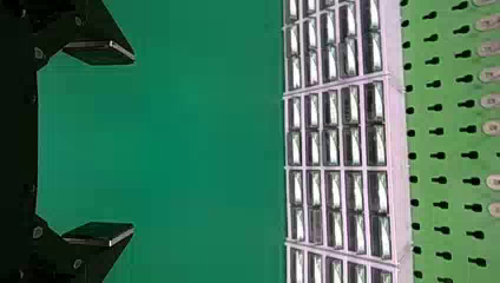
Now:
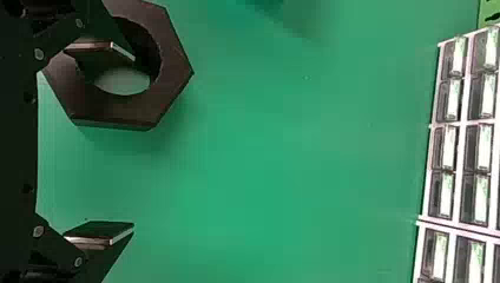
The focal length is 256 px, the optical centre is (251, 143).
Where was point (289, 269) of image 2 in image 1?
[187, 117]
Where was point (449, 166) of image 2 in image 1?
[296, 51]
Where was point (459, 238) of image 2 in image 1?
[305, 97]
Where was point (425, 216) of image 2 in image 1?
[286, 91]
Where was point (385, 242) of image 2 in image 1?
[260, 108]
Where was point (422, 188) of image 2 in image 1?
[283, 73]
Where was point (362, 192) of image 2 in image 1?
[236, 70]
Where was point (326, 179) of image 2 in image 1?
[205, 55]
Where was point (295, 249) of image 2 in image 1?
[189, 103]
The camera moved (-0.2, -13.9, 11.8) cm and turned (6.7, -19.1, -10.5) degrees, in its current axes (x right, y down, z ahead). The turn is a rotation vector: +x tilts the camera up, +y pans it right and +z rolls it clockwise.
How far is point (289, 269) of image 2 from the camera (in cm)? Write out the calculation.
In image 1: (187, 117)
Lens distortion: small
Corrected for the turn = (187, 117) rotated by (-6.7, 19.1, 10.5) degrees = (276, 144)
Disparity in y = 144 - 269 = -125 px
Pixels from centre = 144 - 143 = 1 px
Depth = (focal length · move down - pixels from centre · move ahead) / disparity = (256 · (-13.9) - 1 · 11.8) / (-125) = (-3558.4 - 11.8) / (-125) = -3570.2 / (-125) = 28.6 cm
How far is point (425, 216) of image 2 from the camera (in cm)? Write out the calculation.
In image 1: (286, 91)
Lens distortion: small
Corrected for the turn = (286, 91) rotated by (-6.7, 19.1, 10.5) degrees = (386, 134)
Disparity in y = 134 - 216 = -82 px
Pixels from centre = 134 - 143 = -9 px
Depth = (focal length · move down - pixels from centre · move ahead) / disparity = (256 · (-13.9) - (-9) · 11.8) / (-82) = (-3558.4 - (-106.2)) / (-82) = -3452.2 / (-82) = 42.1 cm
